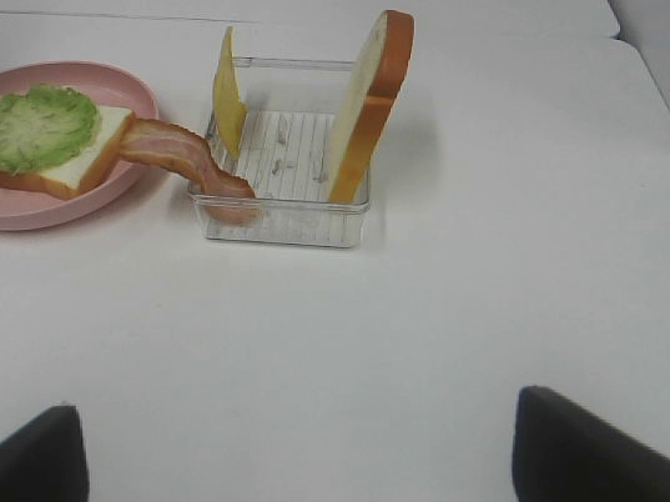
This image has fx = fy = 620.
- the orange crust at [391, 74] from fingertips, gripper axes (meters): right by 0.072, up by 0.050, forward by 0.322
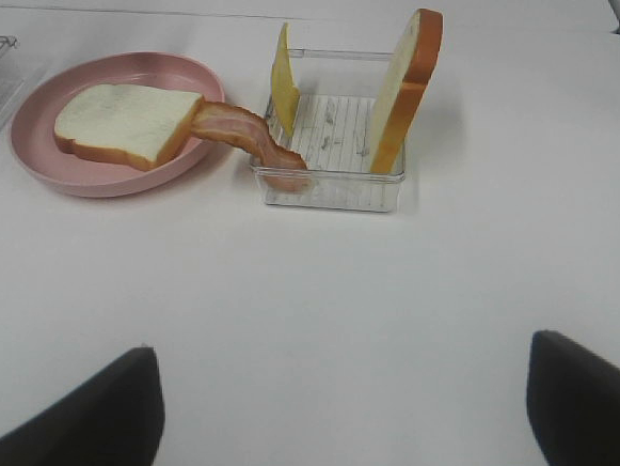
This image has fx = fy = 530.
- the orange crust at [425, 58] from fingertips, gripper axes (meters): right by 0.073, up by 0.054, forward by 0.322
